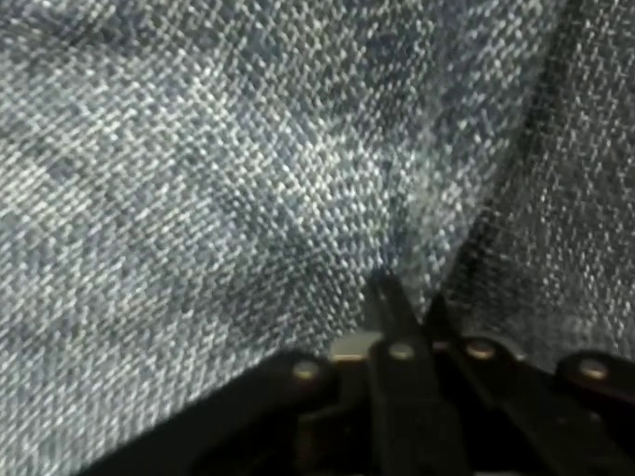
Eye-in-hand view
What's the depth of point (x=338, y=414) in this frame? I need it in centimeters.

12.1 cm.

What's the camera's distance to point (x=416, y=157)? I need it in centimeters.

17.7 cm.

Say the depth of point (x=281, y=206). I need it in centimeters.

18.1 cm.

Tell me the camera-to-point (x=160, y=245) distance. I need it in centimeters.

18.6 cm.

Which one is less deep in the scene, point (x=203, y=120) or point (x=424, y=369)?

Point (x=424, y=369).

